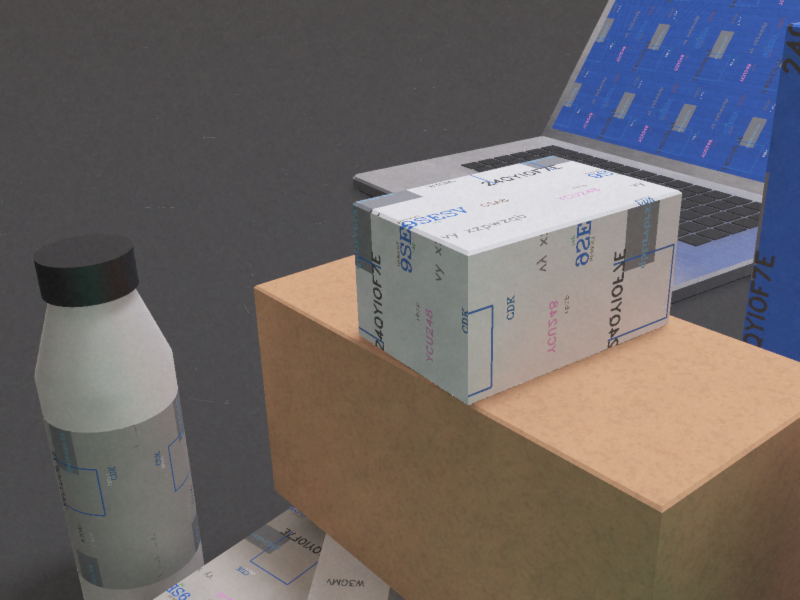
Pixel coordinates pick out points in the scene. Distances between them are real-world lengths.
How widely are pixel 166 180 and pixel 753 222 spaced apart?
1.683 feet

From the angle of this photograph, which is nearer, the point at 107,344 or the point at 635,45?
the point at 107,344

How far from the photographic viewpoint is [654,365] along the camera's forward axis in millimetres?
239

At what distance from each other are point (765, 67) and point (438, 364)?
0.62 meters

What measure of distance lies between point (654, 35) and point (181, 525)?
688mm

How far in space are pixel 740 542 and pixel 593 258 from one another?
78mm

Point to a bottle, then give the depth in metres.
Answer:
(114,423), 0.281 metres

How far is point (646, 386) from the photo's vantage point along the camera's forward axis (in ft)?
0.75

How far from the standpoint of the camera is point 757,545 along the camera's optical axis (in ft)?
0.73

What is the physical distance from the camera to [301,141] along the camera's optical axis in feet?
3.12

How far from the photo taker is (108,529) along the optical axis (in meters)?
0.30

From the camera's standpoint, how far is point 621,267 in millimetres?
239

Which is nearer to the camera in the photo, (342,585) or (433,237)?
(433,237)

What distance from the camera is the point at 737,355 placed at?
243 mm

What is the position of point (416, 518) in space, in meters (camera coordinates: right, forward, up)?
(0.005, 0.259, -0.064)

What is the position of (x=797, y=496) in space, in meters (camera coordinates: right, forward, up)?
(0.103, 0.230, -0.051)

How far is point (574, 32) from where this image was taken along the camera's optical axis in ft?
5.50
